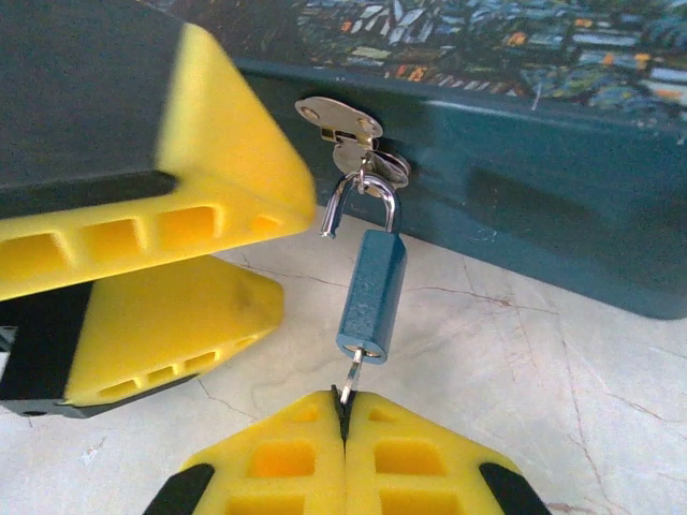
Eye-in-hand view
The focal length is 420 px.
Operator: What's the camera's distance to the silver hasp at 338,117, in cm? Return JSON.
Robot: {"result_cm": 9.2}
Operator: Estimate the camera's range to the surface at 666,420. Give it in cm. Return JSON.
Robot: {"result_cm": 10.3}
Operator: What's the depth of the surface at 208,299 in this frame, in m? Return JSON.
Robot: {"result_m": 0.129}
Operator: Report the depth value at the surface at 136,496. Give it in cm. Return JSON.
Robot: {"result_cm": 14.4}
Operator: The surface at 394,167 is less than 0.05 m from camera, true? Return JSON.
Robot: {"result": false}
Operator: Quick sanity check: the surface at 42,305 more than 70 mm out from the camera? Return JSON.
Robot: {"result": true}
